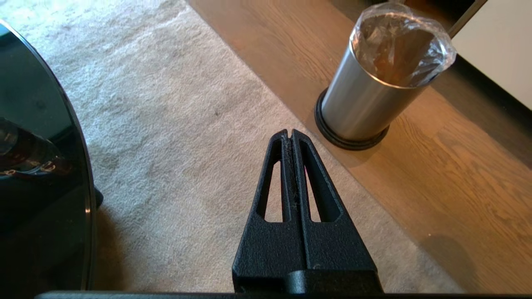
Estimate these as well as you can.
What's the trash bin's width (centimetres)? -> 18.0
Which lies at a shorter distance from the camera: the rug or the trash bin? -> trash bin
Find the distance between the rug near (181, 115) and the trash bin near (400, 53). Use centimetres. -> 60.8
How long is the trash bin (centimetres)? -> 36.5
